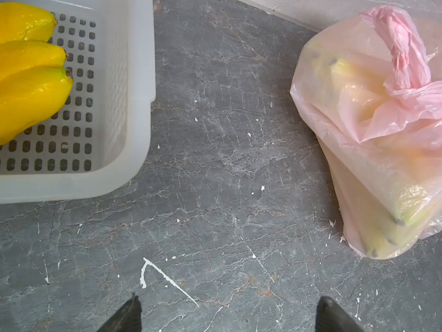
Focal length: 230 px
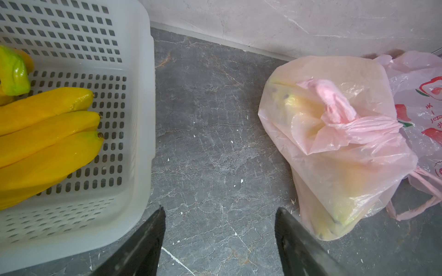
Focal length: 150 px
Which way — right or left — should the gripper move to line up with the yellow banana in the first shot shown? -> Left
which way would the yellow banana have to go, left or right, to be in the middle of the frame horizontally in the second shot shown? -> Right
